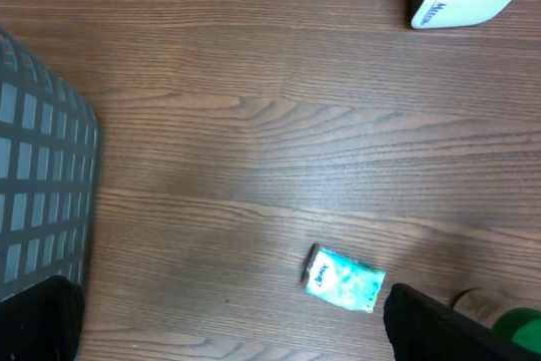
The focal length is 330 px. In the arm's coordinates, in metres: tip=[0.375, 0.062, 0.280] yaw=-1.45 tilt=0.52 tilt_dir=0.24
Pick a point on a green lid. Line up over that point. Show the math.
Green lid: pixel (522, 325)
Spot straight below the gripper: (246, 224)
Error right in the picture: about 0.238 m
Error up in the picture: about -0.077 m
Picture right, in the arm's axes = (cos(yaw), sin(yaw)) = (cos(-1.45), sin(-1.45)) = (0.121, -0.993)
Picture up, in the arm's axes = (-sin(yaw), cos(yaw)) = (0.993, 0.121)
Move = error right * picture right + error up * picture up = 0.238 * (0.121, -0.993) + (-0.077) * (0.993, 0.121) = (-0.048, -0.246) m
New position = tip + move = (0.375, 0.062) + (-0.048, -0.246) = (0.327, -0.184) m
Length of the move = sqrt((-0.048)^2 + (-0.246)^2) = 0.251 m
Lined up before moving (within 0.02 m)? 0.251 >= 0.02, so no
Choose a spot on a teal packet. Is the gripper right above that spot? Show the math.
Teal packet: pixel (344, 281)
Spot straight below the gripper: (246, 224)
Error right in the picture: about 0.104 m
Error up in the picture: about -0.056 m
Picture right, in the arm's axes = (cos(yaw), sin(yaw)) = (cos(-1.45), sin(-1.45)) = (0.121, -0.993)
Picture up, in the arm's axes = (-sin(yaw), cos(yaw)) = (0.993, 0.121)
Move = error right * picture right + error up * picture up = 0.104 * (0.121, -0.993) + (-0.056) * (0.993, 0.121) = (-0.043, -0.110) m
New position = tip + move = (0.375, 0.062) + (-0.043, -0.110) = (0.332, -0.048) m
Length of the move = sqrt((-0.043)^2 + (-0.110)^2) = 0.118 m
Lined up (within 0.02 m)? 0.118 >= 0.02, so no
